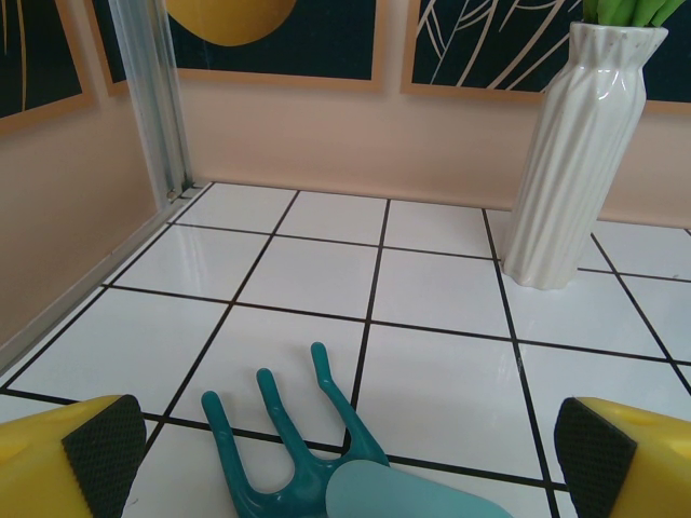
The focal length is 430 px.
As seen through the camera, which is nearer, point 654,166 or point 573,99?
point 573,99

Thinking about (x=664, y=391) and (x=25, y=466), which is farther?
(x=664, y=391)

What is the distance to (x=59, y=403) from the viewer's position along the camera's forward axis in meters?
0.23

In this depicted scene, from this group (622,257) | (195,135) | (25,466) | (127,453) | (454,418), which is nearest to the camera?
(25,466)

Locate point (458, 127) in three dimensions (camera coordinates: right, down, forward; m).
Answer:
(0.121, -0.141, 0.450)

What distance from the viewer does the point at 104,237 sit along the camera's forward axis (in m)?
0.42

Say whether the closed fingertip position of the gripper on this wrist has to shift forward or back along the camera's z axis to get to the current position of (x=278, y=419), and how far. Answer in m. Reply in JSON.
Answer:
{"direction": "forward", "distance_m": 0.132}

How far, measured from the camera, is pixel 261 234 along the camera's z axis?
1.291 feet

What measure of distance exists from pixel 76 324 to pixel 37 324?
24mm

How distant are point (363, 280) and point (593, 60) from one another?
0.21 m

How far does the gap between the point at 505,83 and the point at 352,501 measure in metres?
0.40

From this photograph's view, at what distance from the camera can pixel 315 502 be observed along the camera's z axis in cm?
18.8

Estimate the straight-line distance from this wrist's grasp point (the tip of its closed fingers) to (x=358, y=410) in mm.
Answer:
152

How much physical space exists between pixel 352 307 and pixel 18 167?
10.85 inches

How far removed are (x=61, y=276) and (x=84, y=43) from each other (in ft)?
0.69

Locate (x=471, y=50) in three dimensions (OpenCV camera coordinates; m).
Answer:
(0.124, -0.204, 0.410)

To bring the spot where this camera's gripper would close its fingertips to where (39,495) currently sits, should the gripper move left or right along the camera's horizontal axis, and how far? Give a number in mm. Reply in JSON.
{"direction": "left", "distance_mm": 48}

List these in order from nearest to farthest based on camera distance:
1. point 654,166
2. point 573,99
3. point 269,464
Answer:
1. point 269,464
2. point 573,99
3. point 654,166

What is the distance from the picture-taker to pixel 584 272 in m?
0.36

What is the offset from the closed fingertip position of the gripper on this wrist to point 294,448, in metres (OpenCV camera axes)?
(-0.026, 0.059, 0.118)

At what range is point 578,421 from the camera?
0.09 m

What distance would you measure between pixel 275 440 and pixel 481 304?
0.588 ft

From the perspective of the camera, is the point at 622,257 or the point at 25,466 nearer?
the point at 25,466

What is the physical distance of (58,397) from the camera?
0.779 feet

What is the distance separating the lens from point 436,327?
0.30 m

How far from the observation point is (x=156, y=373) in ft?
0.83

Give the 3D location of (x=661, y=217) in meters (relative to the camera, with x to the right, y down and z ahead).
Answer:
(0.344, -0.048, 0.458)
